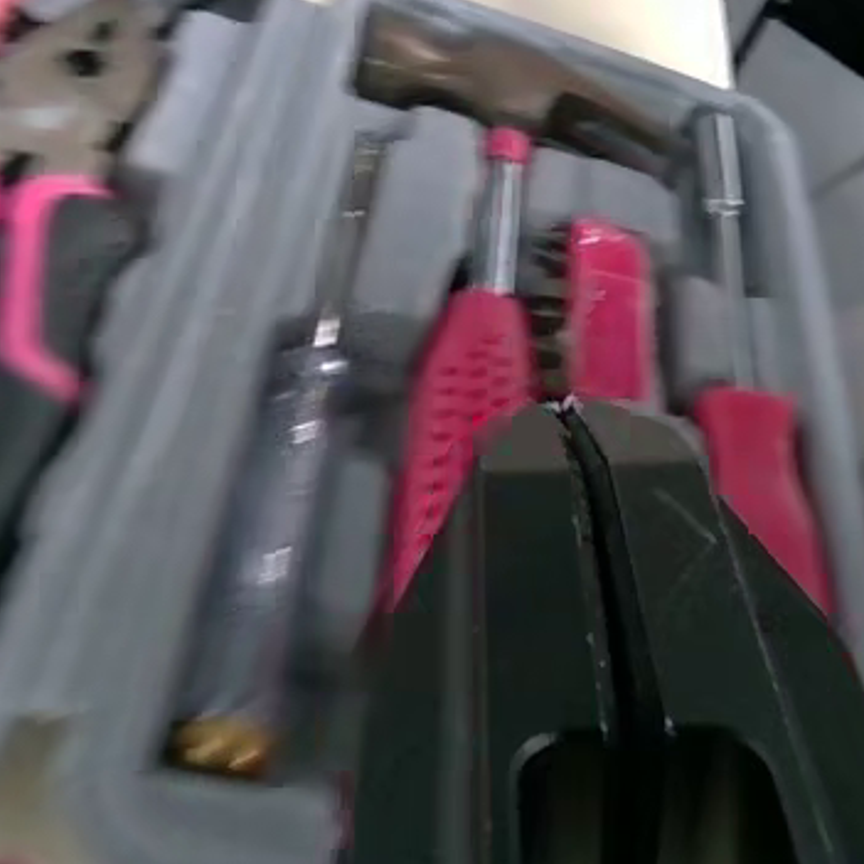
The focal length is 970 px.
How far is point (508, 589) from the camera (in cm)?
6.4
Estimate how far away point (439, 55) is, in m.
0.224
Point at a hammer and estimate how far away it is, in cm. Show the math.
Location: (419, 60)
Edge pixels: (363, 46), (668, 128)
Size in pixels = sqrt((668 - 363)**2 + (128 - 46)**2) = 316 px
Actual size ~ 7.4 cm
Distance = focal length * actual size / size in pixels = 970 * 7.4 / 316 = 22.7 cm
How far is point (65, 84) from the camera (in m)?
0.190
